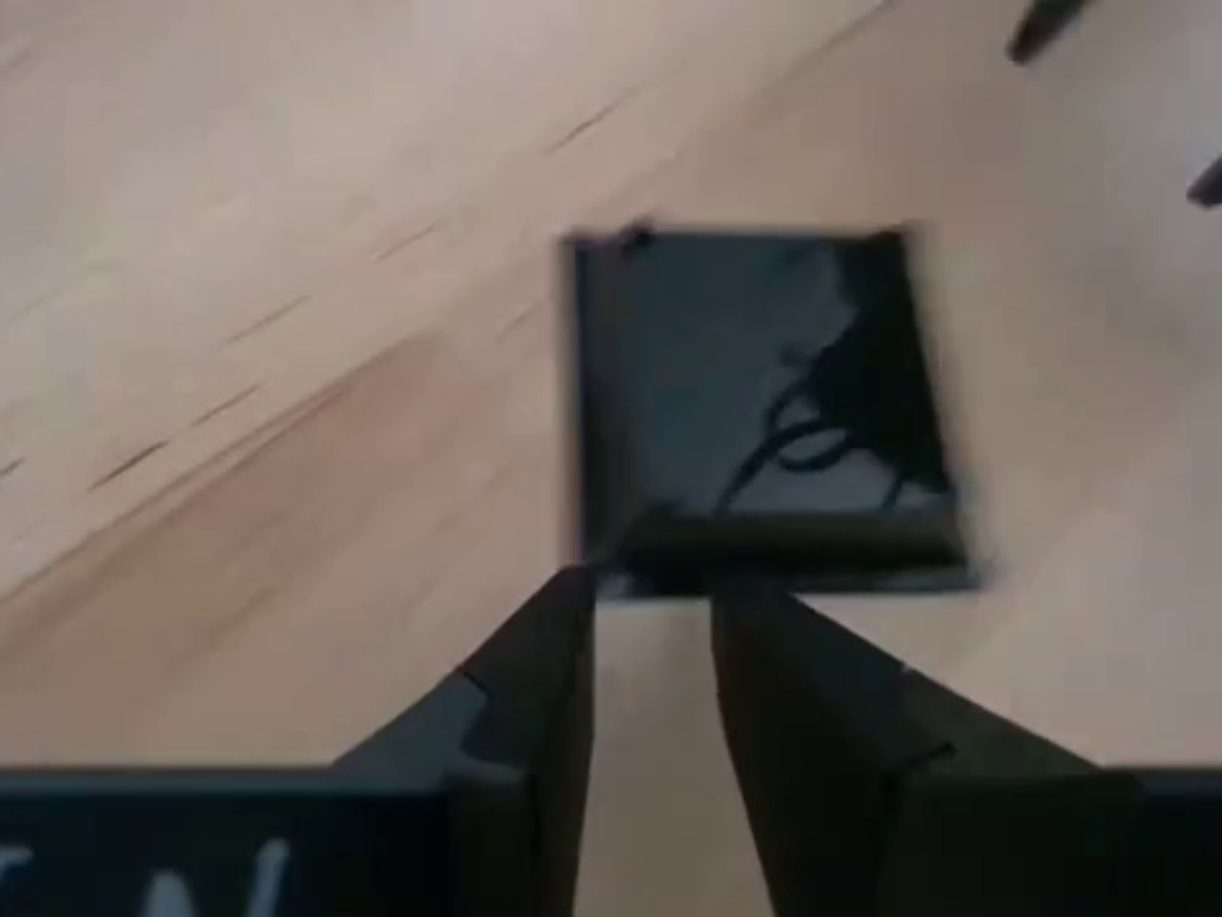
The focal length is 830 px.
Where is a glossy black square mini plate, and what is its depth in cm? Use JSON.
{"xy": [765, 469], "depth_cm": 12.4}
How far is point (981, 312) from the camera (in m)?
0.140
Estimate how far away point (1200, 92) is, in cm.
16.2
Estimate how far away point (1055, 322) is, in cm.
14.1
